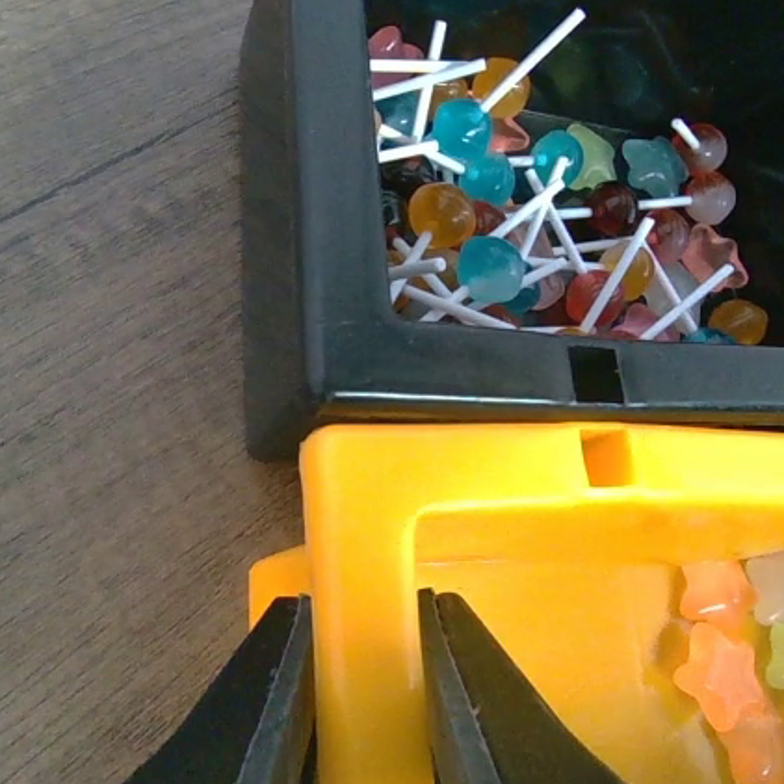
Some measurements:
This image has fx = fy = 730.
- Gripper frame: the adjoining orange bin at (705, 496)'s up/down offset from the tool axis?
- 1.5 centimeters up
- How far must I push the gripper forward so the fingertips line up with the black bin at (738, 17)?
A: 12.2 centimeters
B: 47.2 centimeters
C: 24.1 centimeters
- A
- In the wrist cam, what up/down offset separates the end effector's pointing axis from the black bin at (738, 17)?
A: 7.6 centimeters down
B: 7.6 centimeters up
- B
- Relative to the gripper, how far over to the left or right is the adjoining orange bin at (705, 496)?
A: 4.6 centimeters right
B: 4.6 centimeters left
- A
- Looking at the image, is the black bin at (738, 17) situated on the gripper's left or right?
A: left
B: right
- B
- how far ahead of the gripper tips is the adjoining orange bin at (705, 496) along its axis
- 1.1 centimeters
